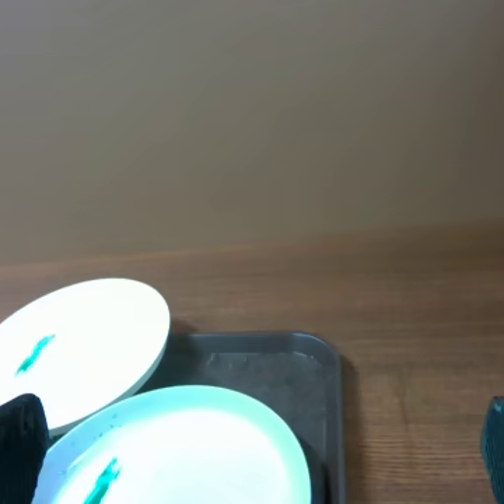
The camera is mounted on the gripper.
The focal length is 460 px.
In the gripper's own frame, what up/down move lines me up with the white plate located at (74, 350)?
It's 7.7 inches down.
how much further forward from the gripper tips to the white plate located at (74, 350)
About 11.0 inches along the axis.
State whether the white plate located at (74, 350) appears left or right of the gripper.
My answer: left.
